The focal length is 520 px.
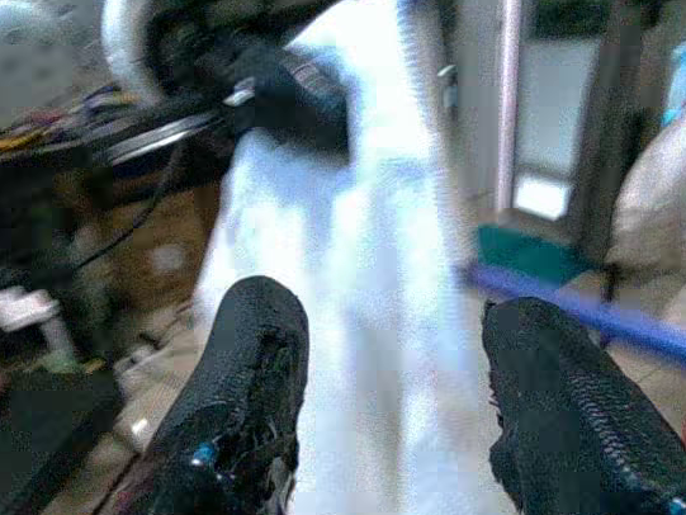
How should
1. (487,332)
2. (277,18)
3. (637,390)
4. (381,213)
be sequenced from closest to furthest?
(637,390) < (487,332) < (381,213) < (277,18)

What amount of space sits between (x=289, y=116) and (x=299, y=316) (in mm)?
76

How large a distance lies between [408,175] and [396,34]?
33 millimetres

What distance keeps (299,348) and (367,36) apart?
81mm

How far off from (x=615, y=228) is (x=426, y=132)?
0.657 m

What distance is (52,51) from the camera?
223mm

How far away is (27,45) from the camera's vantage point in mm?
218

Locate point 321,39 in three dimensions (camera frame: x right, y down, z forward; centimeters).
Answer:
(-0.6, -5.8, 13.5)

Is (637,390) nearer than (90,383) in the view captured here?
Yes

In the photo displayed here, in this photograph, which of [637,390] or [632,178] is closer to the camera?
[637,390]

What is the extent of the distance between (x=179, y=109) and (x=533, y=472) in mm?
162

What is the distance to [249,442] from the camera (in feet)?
0.208

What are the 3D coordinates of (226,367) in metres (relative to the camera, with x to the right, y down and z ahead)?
(-0.016, 0.015, 0.070)

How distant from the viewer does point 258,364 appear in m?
0.071

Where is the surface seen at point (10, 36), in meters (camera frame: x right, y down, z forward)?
(-0.137, -0.092, 0.214)

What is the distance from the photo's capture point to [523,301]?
9.7 centimetres

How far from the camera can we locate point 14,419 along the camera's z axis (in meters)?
0.846

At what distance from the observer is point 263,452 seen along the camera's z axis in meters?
0.065

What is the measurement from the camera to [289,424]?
0.238 feet

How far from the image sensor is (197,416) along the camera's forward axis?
6.3 cm

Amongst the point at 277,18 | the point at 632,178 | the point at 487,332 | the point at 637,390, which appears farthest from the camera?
the point at 632,178

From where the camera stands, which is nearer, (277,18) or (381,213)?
(381,213)

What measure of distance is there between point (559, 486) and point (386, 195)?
0.280ft
